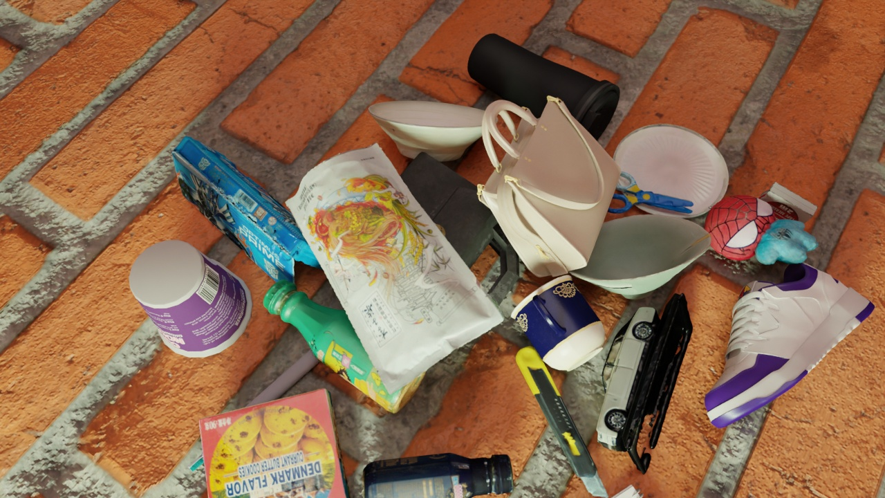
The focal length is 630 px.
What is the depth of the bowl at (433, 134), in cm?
86.9
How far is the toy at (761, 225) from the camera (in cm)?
79.2
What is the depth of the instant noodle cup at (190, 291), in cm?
76.3
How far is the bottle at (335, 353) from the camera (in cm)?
75.1
